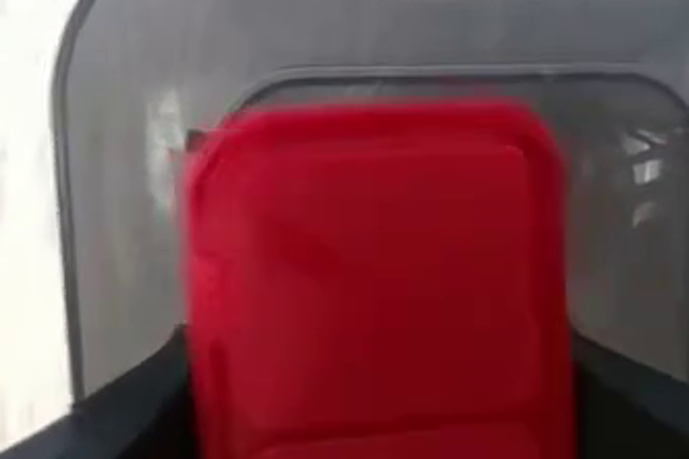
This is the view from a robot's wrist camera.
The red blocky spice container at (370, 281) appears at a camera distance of 0.08 m.
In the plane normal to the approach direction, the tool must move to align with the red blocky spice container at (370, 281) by 0.00 m left and 0.02 m up.
